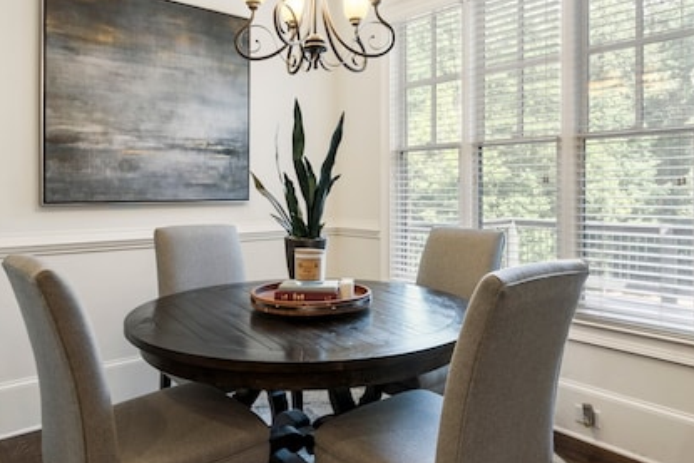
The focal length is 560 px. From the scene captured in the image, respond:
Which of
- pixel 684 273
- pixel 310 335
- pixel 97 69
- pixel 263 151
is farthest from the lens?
pixel 263 151

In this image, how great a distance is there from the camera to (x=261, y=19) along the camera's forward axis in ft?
11.8

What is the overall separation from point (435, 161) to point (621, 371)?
4.97 ft

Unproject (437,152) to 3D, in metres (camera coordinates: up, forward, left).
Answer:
(0.49, 3.35, -0.55)

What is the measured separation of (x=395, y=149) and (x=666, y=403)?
2029mm

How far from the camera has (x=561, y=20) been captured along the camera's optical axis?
8.56ft

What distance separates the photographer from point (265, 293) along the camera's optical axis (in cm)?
214

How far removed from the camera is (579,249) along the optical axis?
2655mm

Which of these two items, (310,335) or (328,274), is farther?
(328,274)

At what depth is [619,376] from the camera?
2.53 m

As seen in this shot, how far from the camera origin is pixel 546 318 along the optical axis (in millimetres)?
1373

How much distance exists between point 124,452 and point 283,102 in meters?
2.58

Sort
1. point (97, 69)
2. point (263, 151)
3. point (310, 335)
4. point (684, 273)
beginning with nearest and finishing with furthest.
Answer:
point (310, 335), point (684, 273), point (97, 69), point (263, 151)

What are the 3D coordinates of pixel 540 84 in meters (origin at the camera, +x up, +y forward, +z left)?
(0.75, 2.74, -0.99)

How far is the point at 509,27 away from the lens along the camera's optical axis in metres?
2.87

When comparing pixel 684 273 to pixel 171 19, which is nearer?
pixel 684 273

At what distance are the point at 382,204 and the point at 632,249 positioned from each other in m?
1.62

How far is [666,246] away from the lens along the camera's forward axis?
2.34 m

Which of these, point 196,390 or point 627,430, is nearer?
point 196,390

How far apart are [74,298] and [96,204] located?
1.70 metres

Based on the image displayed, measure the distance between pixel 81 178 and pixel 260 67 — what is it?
4.25 ft

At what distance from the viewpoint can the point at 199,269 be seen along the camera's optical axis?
2.67 metres

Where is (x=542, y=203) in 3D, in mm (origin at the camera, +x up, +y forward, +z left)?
(149, 2796, -996)
